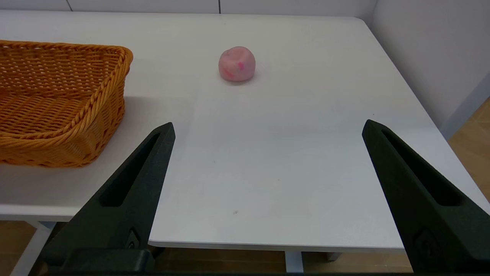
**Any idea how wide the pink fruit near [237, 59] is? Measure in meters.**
About 0.060 m across.

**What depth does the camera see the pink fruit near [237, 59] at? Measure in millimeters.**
Roughly 392 mm.

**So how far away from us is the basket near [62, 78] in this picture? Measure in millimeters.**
Estimated at 362 mm.

